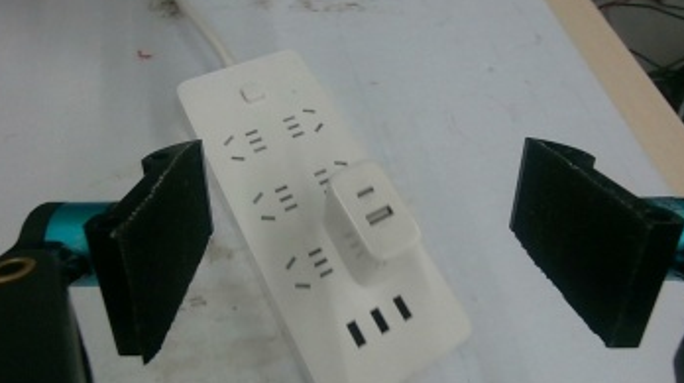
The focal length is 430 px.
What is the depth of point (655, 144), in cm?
33.0
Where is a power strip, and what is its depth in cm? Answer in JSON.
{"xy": [370, 313], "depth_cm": 21.6}
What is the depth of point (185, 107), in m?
0.263
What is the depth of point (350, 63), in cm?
33.4
